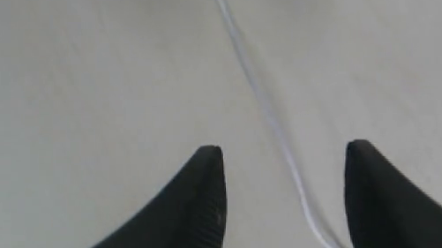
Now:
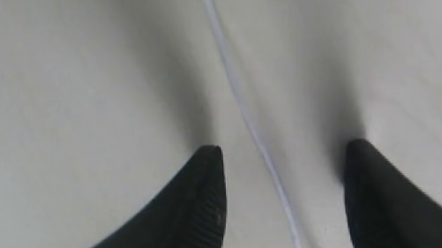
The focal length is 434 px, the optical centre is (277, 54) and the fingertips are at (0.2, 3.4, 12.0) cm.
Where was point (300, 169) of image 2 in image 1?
[305, 141]
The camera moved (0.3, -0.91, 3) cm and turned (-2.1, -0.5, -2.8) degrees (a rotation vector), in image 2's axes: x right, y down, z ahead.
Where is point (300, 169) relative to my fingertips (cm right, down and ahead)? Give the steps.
Match in image 1: (305, 141)
Lens distortion: small
With the camera's turn undone = (305, 141) rotated by (2.1, 0.5, 2.8) degrees = (305, 126)
Parallax in y = 126 - 169 = -43 px
Pixels from centre = 126 - 54 = 72 px
Depth = (focal length · move down - pixels from centre · move ahead) / parallax = (434 · (-0.91) - 72 · 3) / (-43) = (-394.94 - 216) / (-43) = -610.94 / (-43) = 14.2 cm
Right of the camera = (x - centre x) · depth / focal length = (300 - 277) · 14.2 / 434 = 0.8 cm
Down from the camera = (y - centre y) · depth / focal length = (169 - 54) · 14.2 / 434 = 3.8 cm
From the fingertips = (right, down, depth) - fingertips = (0.8, 3.8, 14.2) - (0.2, 3.4, 12.0) = (0.6, 0.4, 2.2) cm
Between the fingers? no
